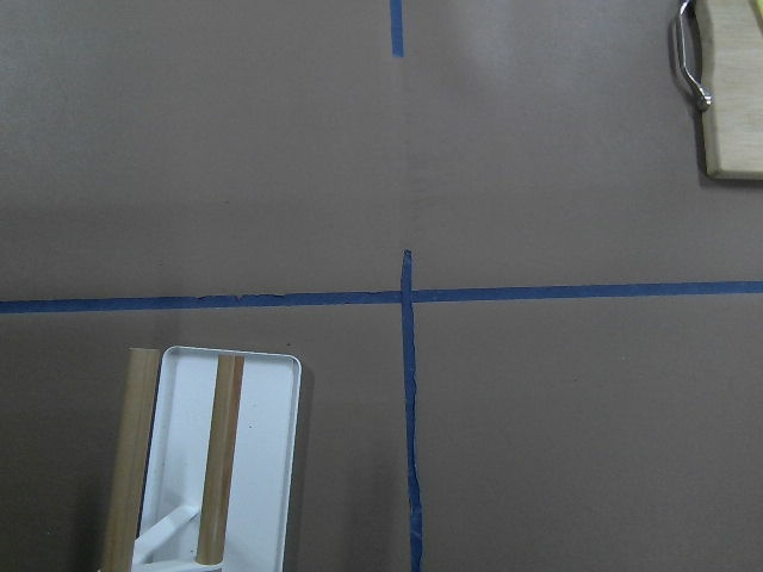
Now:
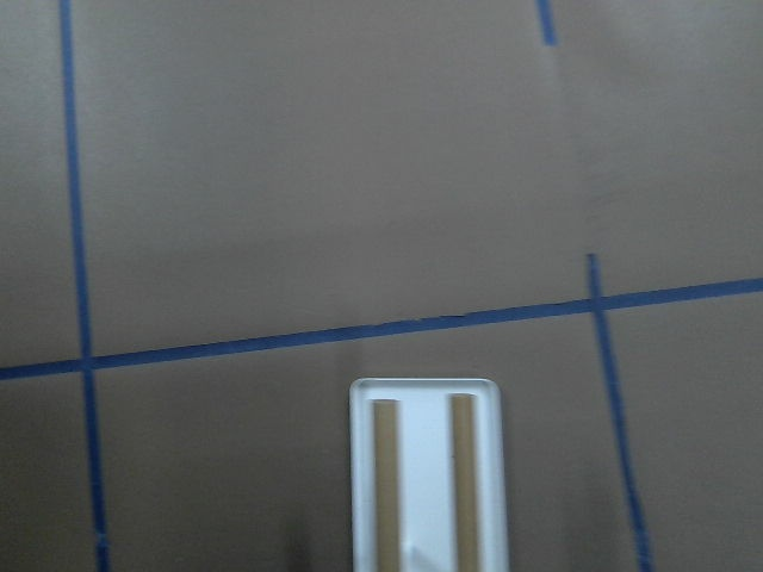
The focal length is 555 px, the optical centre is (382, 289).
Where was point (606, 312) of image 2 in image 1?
[414, 305]
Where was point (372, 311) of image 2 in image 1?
[196, 283]
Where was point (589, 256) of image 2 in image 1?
[406, 252]
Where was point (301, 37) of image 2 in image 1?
[164, 17]
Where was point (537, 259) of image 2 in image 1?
[357, 249]
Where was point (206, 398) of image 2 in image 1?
[19, 352]
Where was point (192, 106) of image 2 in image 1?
[48, 68]
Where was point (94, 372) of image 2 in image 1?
out of view
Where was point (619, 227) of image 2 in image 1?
[434, 228]
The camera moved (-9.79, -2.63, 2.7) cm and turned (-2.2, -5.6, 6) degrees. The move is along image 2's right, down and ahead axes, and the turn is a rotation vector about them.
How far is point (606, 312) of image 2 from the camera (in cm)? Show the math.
Match in image 1: (414, 305)
Lens distortion: small
Corrected for the turn = (414, 305) rotated by (2.2, 5.6, -6) degrees = (469, 277)
Disparity in x = 469 - 606 = -137 px
Pixels from centre = 469 - 382 = 87 px
Depth = (focal length * move right - pixels from centre * move ahead) / disparity = (555 * (-9.79) - 87 * 2.7) / (-137) = (-5433.45 - 234.9) / (-137) = -5668.35 / (-137) = 41.4 cm
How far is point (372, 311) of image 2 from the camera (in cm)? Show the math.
Match in image 1: (196, 283)
Lens distortion: small
Corrected for the turn = (196, 283) rotated by (2.2, 5.6, -6) degrees = (254, 278)
Disparity in x = 254 - 372 = -118 px
Pixels from centre = 254 - 382 = -128 px
Depth = (focal length * move right - pixels from centre * move ahead) / disparity = (555 * (-9.79) - (-128) * 2.7) / (-118) = (-5433.45 - (-345.6)) / (-118) = -5087.85 / (-118) = 43.1 cm
